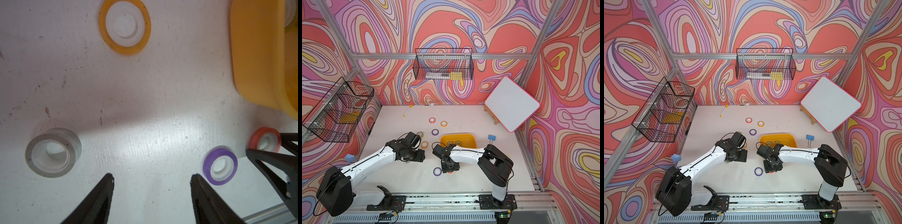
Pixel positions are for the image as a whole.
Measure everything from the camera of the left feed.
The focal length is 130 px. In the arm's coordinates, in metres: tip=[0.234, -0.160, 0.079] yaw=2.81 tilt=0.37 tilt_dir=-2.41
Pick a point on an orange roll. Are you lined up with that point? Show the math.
Orange roll: at (125, 27)
Where the gripper would land: (141, 143)
Gap right in the image ≈ -0.016 m
Gap up in the image ≈ 0.128 m
Image right, in the arm's axes = (cos(yaw), sin(yaw)) = (cos(2.81), sin(2.81)) = (-0.946, 0.326)
Image up, in the arm's axes = (-sin(yaw), cos(yaw)) = (-0.326, -0.946)
Move = gap right × image right + gap up × image up = -0.016 × (-0.946, 0.326) + 0.128 × (-0.326, -0.946) = (-0.027, -0.126) m
New position = tip + move = (0.234, -0.160) + (-0.027, -0.126) = (0.207, -0.286) m
Length of the move = √((-0.027)² + (-0.126)²) = 0.129 m
Lined up (within 0.02 m)? 0.129 ≥ 0.02, so no
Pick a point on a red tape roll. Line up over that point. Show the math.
Red tape roll: at (265, 142)
Where the gripper would land: (141, 143)
Gap right in the image ≈ 0.196 m
Gap up in the image ≈ -0.012 m
Image right, in the arm's axes = (cos(yaw), sin(yaw)) = (cos(2.81), sin(2.81)) = (-0.946, 0.326)
Image up, in the arm's axes = (-sin(yaw), cos(yaw)) = (-0.326, -0.946)
Move = gap right × image right + gap up × image up = 0.196 × (-0.946, 0.326) + (-0.012) × (-0.326, -0.946) = (-0.182, 0.075) m
New position = tip + move = (0.234, -0.160) + (-0.182, 0.075) = (0.052, -0.085) m
Length of the move = √((-0.182)² + 0.075²) = 0.197 m
Lined up before moving (within 0.02 m)? 0.197 ≥ 0.02, so no
